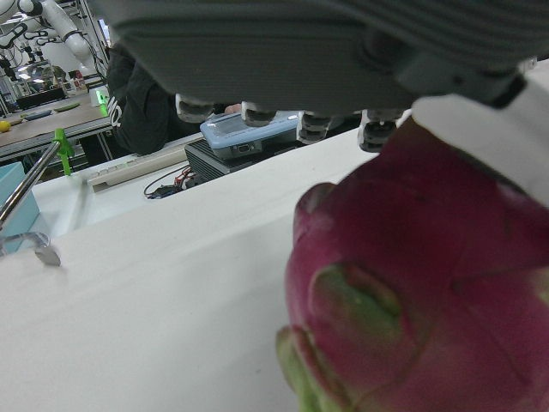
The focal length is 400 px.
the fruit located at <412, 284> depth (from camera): 0.091 meters.
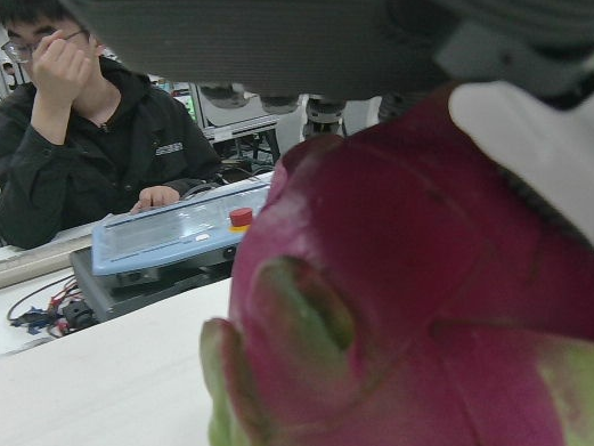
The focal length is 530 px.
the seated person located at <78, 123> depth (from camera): 0.947 meters.
